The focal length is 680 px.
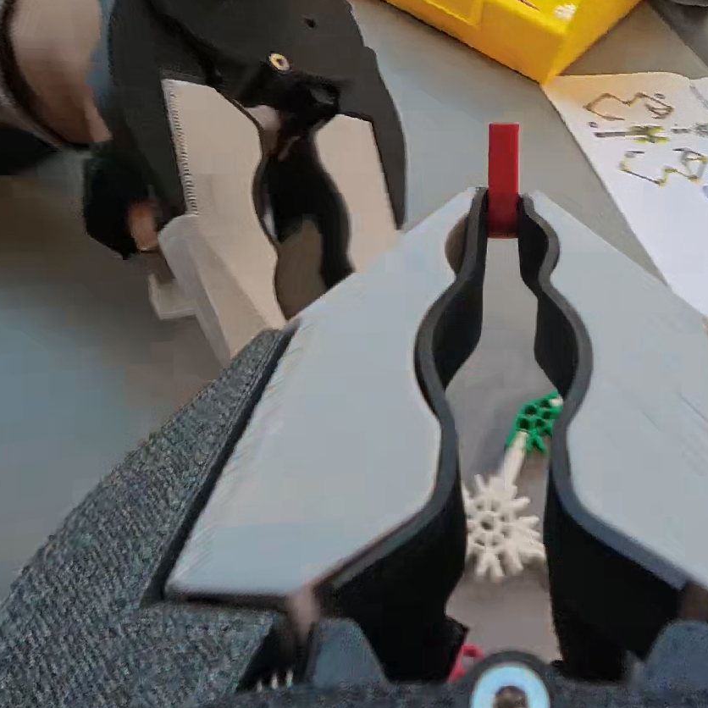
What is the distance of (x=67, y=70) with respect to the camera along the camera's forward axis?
252 millimetres

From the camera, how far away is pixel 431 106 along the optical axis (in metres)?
0.41

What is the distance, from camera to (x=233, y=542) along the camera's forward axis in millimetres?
75

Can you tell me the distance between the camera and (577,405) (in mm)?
81

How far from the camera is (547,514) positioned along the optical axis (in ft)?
0.26
